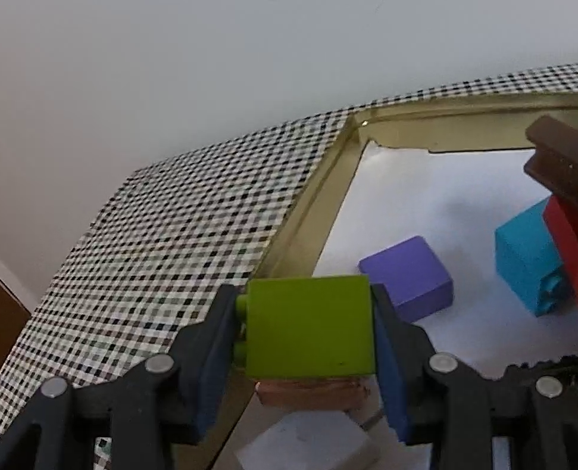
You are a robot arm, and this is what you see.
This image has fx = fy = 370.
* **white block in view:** Yes.
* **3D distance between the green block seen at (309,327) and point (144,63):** 17.7 inches.
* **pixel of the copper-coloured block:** (311,392)
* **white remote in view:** No.
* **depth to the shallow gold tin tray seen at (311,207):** 8.4 inches.
